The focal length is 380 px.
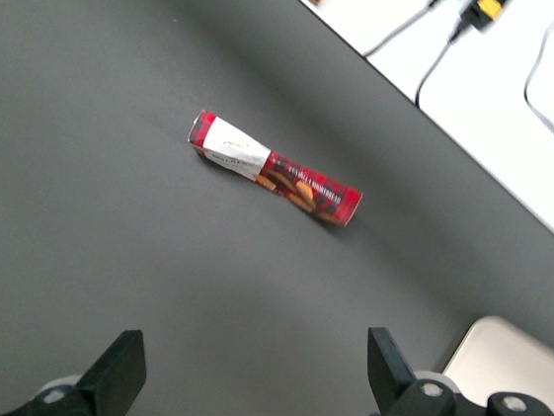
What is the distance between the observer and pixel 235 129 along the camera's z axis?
43.6 cm

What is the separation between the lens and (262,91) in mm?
542

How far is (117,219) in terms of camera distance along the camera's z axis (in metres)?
0.53

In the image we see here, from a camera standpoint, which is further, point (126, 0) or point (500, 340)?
point (500, 340)

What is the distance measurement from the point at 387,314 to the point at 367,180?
20.1 cm

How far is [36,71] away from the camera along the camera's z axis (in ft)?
1.70

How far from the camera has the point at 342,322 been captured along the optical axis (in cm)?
55.8

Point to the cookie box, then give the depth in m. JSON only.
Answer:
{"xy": [274, 168], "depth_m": 0.441}

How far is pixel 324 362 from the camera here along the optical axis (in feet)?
1.83

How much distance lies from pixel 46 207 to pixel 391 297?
0.50m

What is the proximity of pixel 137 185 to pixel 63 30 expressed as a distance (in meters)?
0.23

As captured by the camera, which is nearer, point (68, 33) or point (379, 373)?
point (379, 373)

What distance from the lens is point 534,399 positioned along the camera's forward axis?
0.310ft

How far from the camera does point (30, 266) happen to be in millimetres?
526

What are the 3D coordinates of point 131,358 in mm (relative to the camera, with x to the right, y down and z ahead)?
(-52, 54, 137)

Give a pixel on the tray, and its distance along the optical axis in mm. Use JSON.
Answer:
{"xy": [525, 373], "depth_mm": 579}

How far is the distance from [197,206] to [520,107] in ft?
1.66

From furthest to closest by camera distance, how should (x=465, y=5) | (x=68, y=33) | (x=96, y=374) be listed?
(x=465, y=5) → (x=68, y=33) → (x=96, y=374)

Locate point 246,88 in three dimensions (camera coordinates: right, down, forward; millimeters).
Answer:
(-43, -168, 540)
